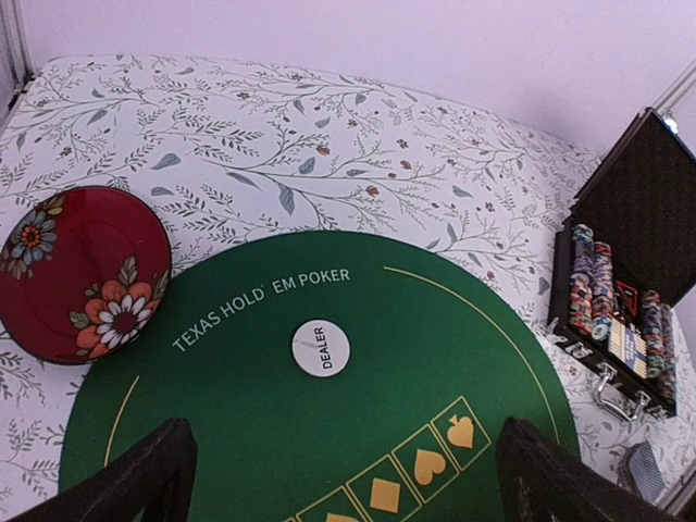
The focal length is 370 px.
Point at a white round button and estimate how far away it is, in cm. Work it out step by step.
Pixel: (320, 343)
Endpoints: (291, 348), (349, 348)
Size in pixels = 349 - 291 = 58 px
Actual size ≈ 4.7 cm
Distance = focal length · actual size / size in pixels = 370 · 4.7 / 58 = 30.0 cm
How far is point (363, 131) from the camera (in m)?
0.45
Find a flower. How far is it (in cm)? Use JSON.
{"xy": [122, 310], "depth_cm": 24.5}
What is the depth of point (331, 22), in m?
0.43
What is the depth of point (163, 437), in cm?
7.8
